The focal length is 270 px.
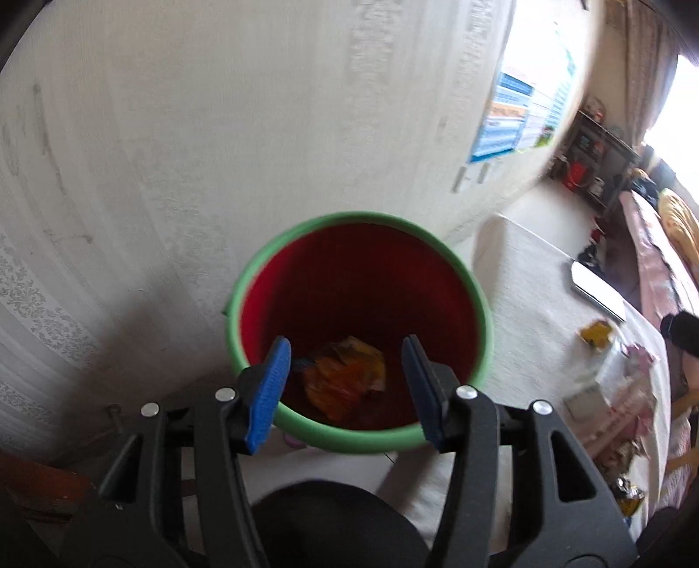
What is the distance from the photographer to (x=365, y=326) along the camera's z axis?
0.42 m

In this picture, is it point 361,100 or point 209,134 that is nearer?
point 209,134

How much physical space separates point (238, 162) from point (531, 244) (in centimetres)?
44.3

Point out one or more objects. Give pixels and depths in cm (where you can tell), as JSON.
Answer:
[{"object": "bed", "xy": [664, 262]}, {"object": "shelf", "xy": [599, 157]}, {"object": "orange wrapper", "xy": [350, 376], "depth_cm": 38.3}]

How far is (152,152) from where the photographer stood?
19.2cm

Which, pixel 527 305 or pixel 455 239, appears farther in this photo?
pixel 455 239

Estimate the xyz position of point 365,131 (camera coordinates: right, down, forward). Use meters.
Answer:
(0.025, -0.211, 0.357)

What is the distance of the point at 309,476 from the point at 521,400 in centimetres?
53.0

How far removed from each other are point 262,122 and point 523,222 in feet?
4.74

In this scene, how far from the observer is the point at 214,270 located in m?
0.35

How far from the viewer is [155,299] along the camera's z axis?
308 mm

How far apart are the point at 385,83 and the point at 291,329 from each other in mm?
379

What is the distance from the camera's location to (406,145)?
17.24 inches

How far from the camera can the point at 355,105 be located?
31.1 cm

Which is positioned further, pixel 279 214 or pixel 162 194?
pixel 279 214

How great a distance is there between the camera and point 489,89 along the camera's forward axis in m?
0.46

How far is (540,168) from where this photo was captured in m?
1.42

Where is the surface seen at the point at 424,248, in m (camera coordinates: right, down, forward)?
(0.087, -0.030, 0.297)
